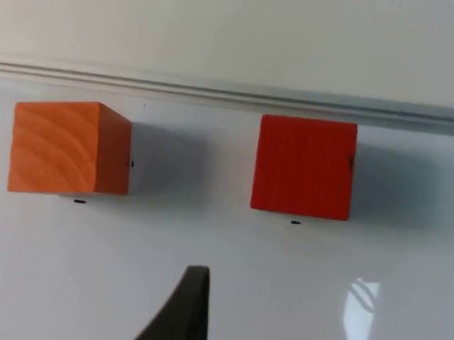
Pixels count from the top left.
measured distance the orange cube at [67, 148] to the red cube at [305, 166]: 12 centimetres.
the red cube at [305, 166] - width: 5 centimetres.
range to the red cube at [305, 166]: 20 centimetres.
